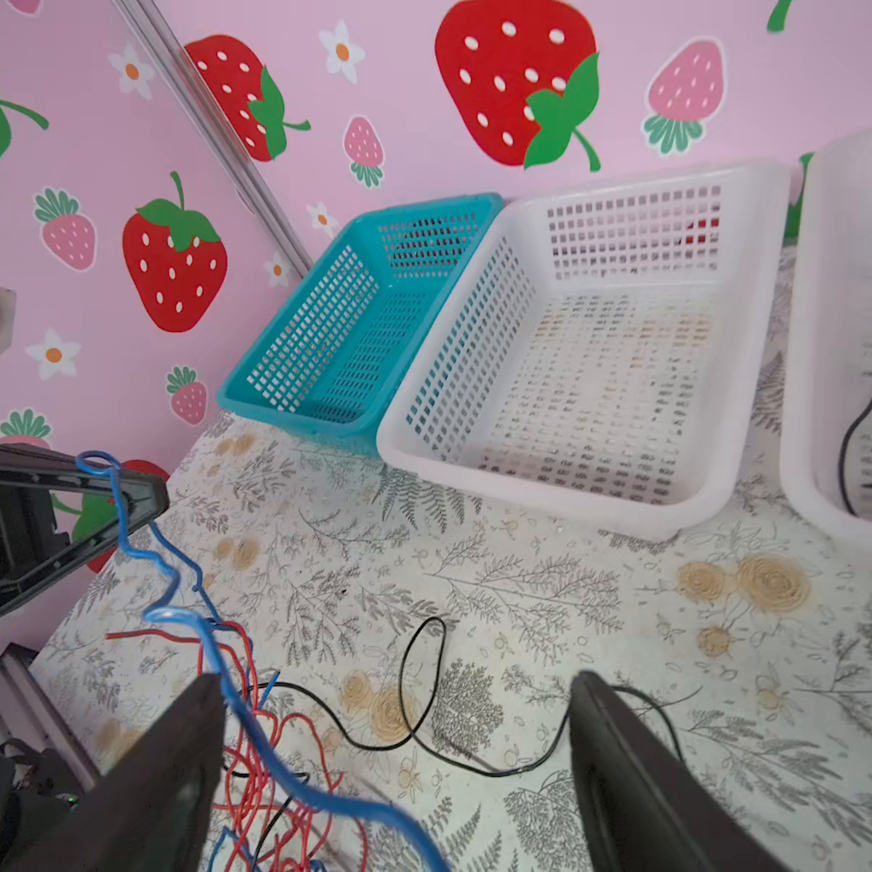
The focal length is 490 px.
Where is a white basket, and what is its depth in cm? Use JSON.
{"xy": [578, 389], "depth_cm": 48.7}
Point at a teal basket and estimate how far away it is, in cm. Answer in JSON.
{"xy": [316, 379], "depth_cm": 69.4}
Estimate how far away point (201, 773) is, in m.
0.085
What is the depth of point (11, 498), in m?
0.210
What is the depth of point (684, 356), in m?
0.456
